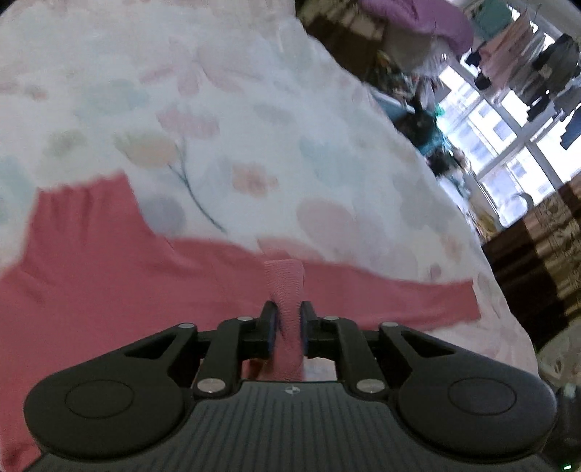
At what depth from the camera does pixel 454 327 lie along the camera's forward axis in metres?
0.422

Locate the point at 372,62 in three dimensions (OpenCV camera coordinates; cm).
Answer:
(49.0, -108.5, 132.2)

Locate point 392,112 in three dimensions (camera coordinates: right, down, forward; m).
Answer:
(0.701, -0.896, 1.617)

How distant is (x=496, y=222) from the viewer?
208.2 cm

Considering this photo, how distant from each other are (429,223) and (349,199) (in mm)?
228

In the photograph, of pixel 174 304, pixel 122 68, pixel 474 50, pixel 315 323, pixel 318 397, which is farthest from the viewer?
pixel 474 50

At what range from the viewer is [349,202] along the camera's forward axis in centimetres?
44.7

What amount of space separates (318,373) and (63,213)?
34.8cm

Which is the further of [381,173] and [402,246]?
[381,173]

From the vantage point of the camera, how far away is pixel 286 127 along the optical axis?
49.8cm

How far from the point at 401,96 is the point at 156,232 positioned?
1.791 metres

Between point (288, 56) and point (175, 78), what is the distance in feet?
1.548

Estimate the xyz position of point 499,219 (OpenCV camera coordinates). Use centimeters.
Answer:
(205.8, -22.9, 207.6)

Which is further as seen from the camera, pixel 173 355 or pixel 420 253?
pixel 420 253

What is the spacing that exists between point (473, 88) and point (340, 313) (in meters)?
3.093

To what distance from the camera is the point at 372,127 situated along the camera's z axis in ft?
2.183

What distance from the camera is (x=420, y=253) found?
0.489 m

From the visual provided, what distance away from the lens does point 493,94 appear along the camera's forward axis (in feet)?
4.834

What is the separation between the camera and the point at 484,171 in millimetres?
2237

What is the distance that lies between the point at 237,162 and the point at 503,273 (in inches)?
51.29

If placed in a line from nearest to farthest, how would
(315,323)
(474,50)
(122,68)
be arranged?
(315,323) < (122,68) < (474,50)

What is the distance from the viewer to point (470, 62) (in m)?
1.553

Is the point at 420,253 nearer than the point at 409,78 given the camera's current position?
Yes
